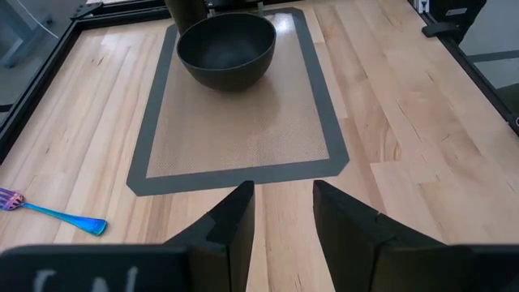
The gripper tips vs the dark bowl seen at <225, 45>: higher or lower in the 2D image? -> In the 2D image, the gripper tips appear lower than the dark bowl seen at <225, 45>.
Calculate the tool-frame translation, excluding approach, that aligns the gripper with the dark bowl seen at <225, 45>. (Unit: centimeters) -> The gripper should go 7.4 centimeters left and 6.8 centimeters up.
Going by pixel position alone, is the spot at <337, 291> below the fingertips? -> Yes.
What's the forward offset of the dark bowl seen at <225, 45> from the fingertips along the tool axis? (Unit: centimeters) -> Close to 38.9 centimeters.
